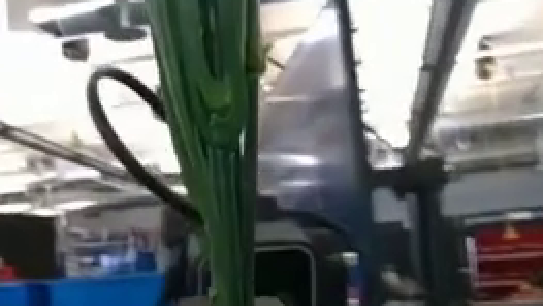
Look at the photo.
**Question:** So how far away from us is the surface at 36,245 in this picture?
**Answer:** 392 centimetres

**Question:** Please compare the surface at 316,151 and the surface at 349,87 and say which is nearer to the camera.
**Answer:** The surface at 349,87

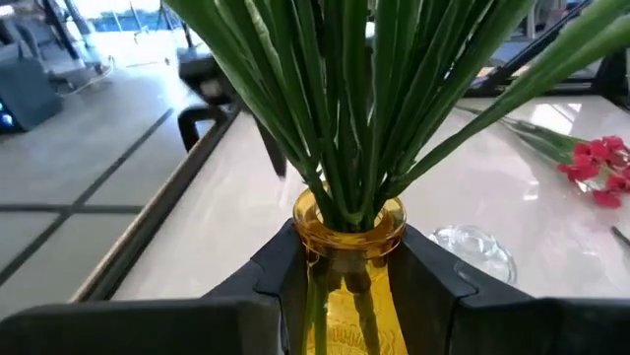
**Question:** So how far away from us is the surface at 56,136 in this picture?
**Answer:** 250 centimetres

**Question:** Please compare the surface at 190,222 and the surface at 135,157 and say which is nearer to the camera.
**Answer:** The surface at 190,222

